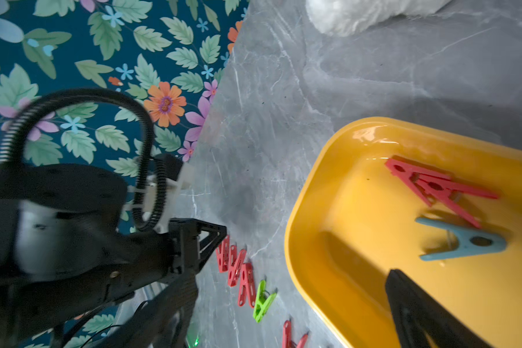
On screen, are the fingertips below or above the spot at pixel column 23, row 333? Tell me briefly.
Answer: The fingertips appear above the spot at pixel column 23, row 333 in the 2D image.
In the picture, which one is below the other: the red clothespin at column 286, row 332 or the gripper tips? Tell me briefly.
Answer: The red clothespin at column 286, row 332 appears below the gripper tips in the picture.
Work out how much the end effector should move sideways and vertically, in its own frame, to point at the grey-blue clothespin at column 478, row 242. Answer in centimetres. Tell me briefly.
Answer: Shift 15.2 cm to the right and 3.0 cm down.
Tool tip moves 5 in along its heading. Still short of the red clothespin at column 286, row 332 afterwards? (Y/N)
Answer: N
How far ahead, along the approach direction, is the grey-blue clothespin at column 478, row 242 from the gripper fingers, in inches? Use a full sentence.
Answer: The approach-axis offset between the TCP and the grey-blue clothespin at column 478, row 242 is 2.1 in.
